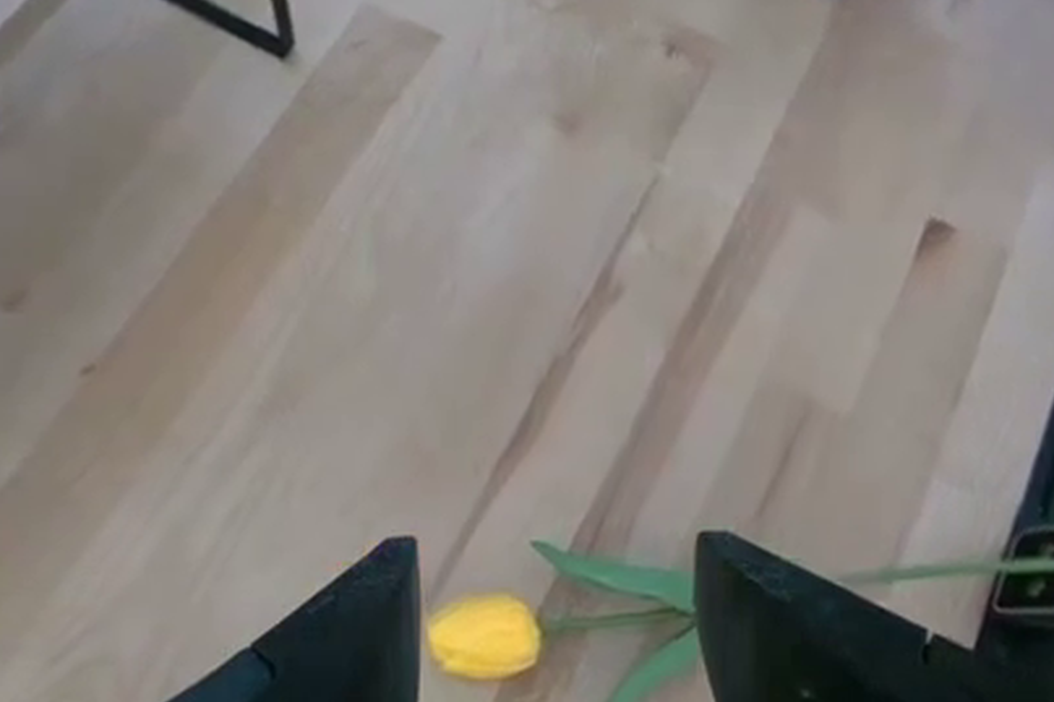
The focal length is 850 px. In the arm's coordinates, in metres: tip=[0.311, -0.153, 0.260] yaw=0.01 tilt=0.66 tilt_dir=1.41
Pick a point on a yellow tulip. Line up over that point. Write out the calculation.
Yellow tulip: at (481, 630)
Spot straight below the gripper: (416, 642)
Error right in the picture ≈ 0.024 m
Error up in the picture ≈ 0.004 m
Picture right, in the arm's axes = (cos(yaw), sin(yaw)) = (cos(0.01), sin(0.01)) = (1.000, 0.010)
Picture up, in the arm's axes = (-sin(yaw), cos(yaw)) = (-0.010, 1.000)
Move = error right · picture right + error up · picture up = 0.024 · (1.000, 0.010) + 0.004 · (-0.010, 1.000) = (0.024, 0.004) m
New position = tip + move = (0.311, -0.153) + (0.024, 0.004) = (0.335, -0.149) m
Distance to move = √(0.024² + 0.004²) = 0.024 m
Already lined up (within 0.02 m)? 0.024 ≥ 0.02, so no
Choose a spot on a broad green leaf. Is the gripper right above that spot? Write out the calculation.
Broad green leaf: at (661, 585)
Spot straight below the gripper: (416, 642)
Error right in the picture ≈ 0.109 m
Error up in the picture ≈ 0.025 m
Picture right, in the arm's axes = (cos(yaw), sin(yaw)) = (cos(0.01), sin(0.01)) = (1.000, 0.010)
Picture up, in the arm's axes = (-sin(yaw), cos(yaw)) = (-0.010, 1.000)
Move = error right · picture right + error up · picture up = 0.109 · (1.000, 0.010) + 0.025 · (-0.010, 1.000) = (0.109, 0.026) m
New position = tip + move = (0.311, -0.153) + (0.109, 0.026) = (0.420, -0.127) m
Distance to move = √(0.109² + 0.026²) = 0.112 m
Lined up (within 0.02 m)? 0.112 ≥ 0.02, so no
